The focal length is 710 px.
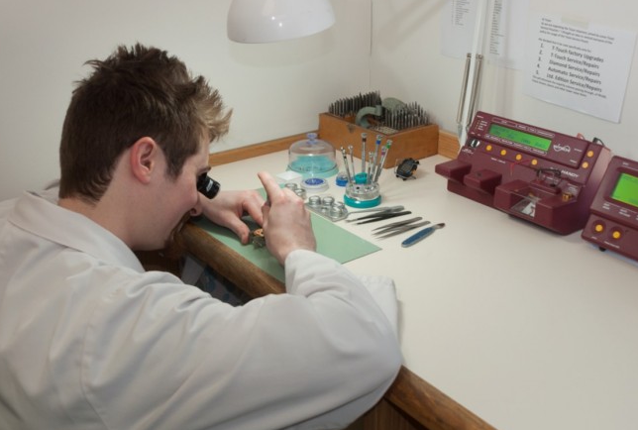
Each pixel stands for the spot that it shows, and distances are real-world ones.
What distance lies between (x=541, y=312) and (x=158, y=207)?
67 centimetres

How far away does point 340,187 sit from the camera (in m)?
1.81

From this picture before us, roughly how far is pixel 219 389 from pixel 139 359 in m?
0.11

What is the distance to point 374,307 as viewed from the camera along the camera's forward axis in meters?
1.07

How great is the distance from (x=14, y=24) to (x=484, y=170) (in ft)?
3.77

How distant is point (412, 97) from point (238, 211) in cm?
79

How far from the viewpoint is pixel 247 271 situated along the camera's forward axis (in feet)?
4.56

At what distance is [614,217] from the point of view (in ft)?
4.53

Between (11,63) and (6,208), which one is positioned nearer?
(6,208)

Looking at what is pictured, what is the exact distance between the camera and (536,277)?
132 cm

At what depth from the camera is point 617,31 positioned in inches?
60.1

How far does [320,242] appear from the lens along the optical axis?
58.5 inches

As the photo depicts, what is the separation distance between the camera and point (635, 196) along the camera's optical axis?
137cm

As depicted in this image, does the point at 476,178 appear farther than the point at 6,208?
Yes

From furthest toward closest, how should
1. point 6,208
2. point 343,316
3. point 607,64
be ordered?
point 607,64
point 6,208
point 343,316

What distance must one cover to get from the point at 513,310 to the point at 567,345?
12 centimetres

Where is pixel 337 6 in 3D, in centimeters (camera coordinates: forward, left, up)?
(211, -5, 63)

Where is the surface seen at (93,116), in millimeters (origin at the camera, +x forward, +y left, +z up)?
(1106, 353, 155)

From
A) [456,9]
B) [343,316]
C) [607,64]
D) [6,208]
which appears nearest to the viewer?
[343,316]

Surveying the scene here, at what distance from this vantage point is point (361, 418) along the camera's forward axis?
1.45m

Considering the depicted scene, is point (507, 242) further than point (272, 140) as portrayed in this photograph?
No

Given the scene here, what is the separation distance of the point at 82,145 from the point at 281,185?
0.77 m

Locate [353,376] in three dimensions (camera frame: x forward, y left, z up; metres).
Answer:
(0.96, -0.05, -0.22)
